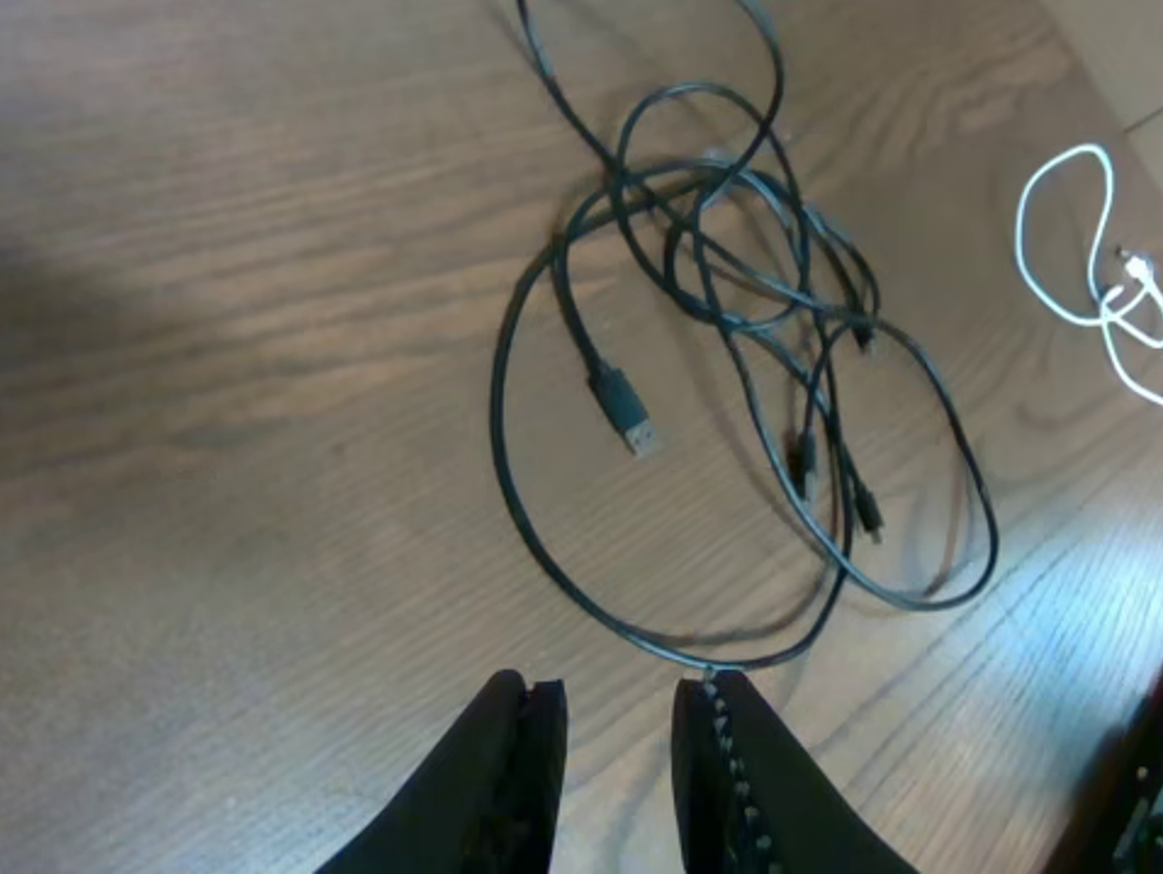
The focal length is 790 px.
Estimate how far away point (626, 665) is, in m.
0.327
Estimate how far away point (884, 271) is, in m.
0.498
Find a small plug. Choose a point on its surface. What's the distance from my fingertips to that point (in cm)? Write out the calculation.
Where the fingertips would meet: pixel (613, 716), depth ≈ 9.5 cm
Small plug: pixel (624, 410), depth ≈ 35.8 cm
Forward = object depth - fingertip depth = 35.8 - 9.5 = 26.3 cm
Right of the fingertips ≈ 0.2 cm
Down from the fingertips ≈ -4.6 cm
Total distance = √(forward² + right² + down²) = √(26.3² + 0.2² + (-4.6)²) = 26.7 cm
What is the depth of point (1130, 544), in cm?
54.1
